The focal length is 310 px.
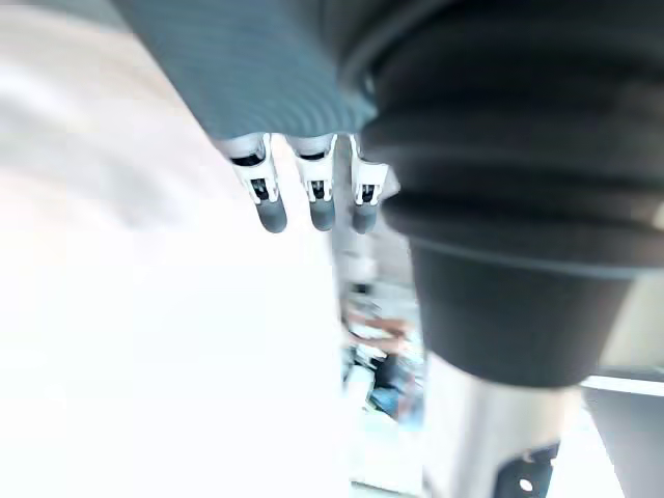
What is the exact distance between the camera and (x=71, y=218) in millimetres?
162

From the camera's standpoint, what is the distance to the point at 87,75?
16.3 centimetres

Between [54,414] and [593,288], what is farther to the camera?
[54,414]

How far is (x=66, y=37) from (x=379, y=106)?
0.184m

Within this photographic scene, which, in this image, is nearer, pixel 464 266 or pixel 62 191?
pixel 464 266

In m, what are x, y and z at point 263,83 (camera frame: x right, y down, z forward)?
(-0.022, -0.049, 0.087)

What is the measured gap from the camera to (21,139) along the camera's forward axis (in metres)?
0.141

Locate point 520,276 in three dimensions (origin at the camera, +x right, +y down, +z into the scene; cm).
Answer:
(3.6, 0.4, 6.4)

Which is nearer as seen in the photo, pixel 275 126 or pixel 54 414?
pixel 275 126

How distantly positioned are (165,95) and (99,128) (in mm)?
53

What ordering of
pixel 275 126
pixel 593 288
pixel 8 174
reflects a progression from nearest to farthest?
pixel 593 288 → pixel 275 126 → pixel 8 174

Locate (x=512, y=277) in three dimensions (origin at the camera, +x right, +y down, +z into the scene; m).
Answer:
(0.035, 0.004, 0.065)

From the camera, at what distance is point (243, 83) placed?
0.288ft

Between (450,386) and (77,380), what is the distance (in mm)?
197

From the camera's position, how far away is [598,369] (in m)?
0.075

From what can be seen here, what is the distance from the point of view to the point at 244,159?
0.354 ft

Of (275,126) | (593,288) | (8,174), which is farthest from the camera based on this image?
(8,174)

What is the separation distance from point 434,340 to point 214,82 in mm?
96

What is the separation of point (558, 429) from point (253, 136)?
12.1 centimetres

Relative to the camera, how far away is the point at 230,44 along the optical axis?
77 millimetres

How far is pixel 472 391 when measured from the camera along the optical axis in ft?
0.275

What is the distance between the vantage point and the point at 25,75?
14.0cm

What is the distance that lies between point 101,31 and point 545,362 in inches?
9.73
